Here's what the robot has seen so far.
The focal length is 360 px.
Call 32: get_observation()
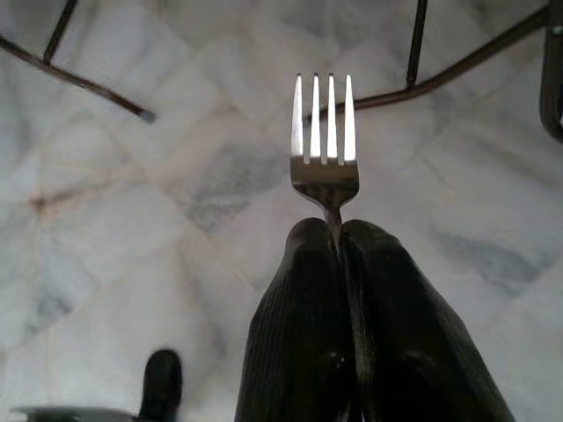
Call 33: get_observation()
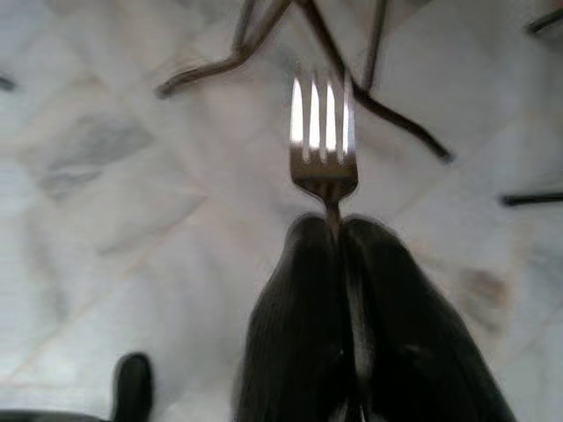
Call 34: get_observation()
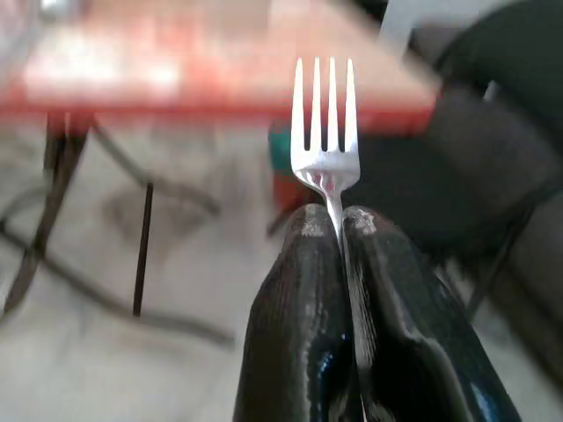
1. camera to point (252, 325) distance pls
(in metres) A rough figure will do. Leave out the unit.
0.06
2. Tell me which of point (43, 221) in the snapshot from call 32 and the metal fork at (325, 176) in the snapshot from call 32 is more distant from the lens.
point (43, 221) in the snapshot from call 32
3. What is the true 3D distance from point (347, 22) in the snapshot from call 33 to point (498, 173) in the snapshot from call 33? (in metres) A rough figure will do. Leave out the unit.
0.50
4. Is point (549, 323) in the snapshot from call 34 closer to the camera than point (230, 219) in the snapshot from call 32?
nope
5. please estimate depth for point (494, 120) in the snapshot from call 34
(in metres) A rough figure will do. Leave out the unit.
0.88
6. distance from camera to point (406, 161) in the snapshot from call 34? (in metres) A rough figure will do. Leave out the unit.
0.81
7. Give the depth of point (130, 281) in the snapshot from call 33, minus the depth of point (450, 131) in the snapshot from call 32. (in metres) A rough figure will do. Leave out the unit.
-0.11
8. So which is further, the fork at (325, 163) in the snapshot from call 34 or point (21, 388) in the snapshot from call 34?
point (21, 388) in the snapshot from call 34
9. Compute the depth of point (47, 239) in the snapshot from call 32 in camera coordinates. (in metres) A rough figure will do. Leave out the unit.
0.78
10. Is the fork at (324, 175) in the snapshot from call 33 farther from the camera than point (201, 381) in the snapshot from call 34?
nope
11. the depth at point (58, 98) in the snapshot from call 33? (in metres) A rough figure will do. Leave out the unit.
0.83
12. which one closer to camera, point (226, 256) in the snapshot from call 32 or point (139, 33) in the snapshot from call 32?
point (226, 256) in the snapshot from call 32
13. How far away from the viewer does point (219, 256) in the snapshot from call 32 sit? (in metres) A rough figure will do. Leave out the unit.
0.73
